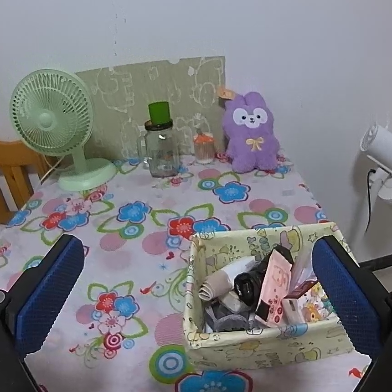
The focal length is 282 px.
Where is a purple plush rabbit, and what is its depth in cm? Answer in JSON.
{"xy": [251, 133], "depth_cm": 69.6}
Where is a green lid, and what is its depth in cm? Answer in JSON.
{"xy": [159, 112], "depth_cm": 66.4}
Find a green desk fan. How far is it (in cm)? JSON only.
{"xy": [54, 124], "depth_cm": 56.7}
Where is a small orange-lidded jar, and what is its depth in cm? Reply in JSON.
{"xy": [204, 147], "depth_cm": 74.9}
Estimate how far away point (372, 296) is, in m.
0.066
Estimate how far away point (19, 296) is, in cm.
6.6
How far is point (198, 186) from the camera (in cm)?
66.5
